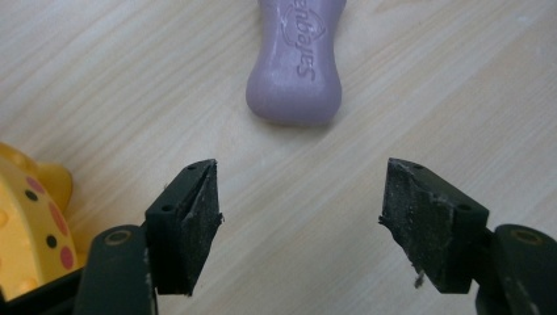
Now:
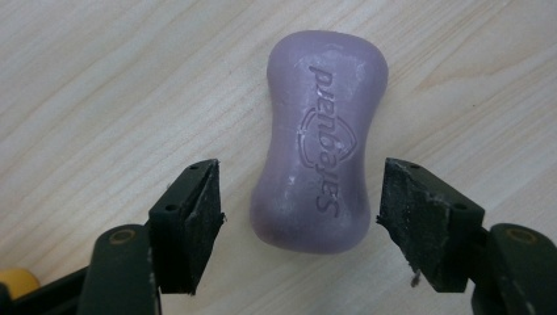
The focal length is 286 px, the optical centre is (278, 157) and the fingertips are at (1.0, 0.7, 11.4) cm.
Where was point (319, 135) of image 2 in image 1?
[296, 23]
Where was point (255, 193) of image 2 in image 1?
[250, 75]
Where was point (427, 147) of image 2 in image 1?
[386, 54]
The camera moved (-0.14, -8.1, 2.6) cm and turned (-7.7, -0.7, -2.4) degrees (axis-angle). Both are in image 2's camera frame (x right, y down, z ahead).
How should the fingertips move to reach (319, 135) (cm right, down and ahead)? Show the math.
Match in image 1: (296, 23)
Lens distortion: small
Corrected for the turn = (296, 23) rotated by (7.7, 0.7, 2.4) degrees = (308, -26)
Shift in y = -26 - 135 = -161 px
Pixels from centre = -26 - 157 = -183 px
Depth = (focal length * move down - pixels from centre * move ahead) / shift = (286 * (-8.1) - (-183) * 2.6) / (-161) = (-2316.6 - (-475.8)) / (-161) = -1840.8 / (-161) = 11.4 cm
Right of the camera = (x - centre x) * depth / focal length = (319 - 278) * 11.4 / 286 = 1.6 cm
Down from the camera = (y - centre y) * depth / focal length = (135 - 157) * 11.4 / 286 = -0.9 cm
Offset = (right, down, depth) - fingertips = (1.6, -0.9, 11.4) - (1.0, 0.7, 11.4) = (0.6, -1.6, 0.0) cm
Would closing now pinch that exact spot? maybe
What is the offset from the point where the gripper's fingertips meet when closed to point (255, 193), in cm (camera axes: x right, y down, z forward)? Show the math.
Match in image 1: (250, 75)
Lens distortion: small
Corrected for the turn = (250, 75) rotated by (7.7, 0.7, 2.4) degrees = (257, 30)
Shift in y = 30 - 193 = -163 px
Pixels from centre = 30 - 157 = -127 px
Depth = (focal length * move down - pixels from centre * move ahead) / shift = (286 * (-8.1) - (-127) * 2.6) / (-163) = (-2316.6 - (-330.2)) / (-163) = -1986.4 / (-163) = 12.2 cm
Right of the camera = (x - centre x) * depth / focal length = (255 - 278) * 12.2 / 286 = -1.0 cm
Down from the camera = (y - centre y) * depth / focal length = (193 - 157) * 12.2 / 286 = 1.5 cm
Offset = (right, down, depth) - fingertips = (-1.0, 1.5, 12.2) - (1.0, 0.7, 11.4) = (-2.0, 0.8, 0.8) cm
Would closing now pinch that exact spot? maybe
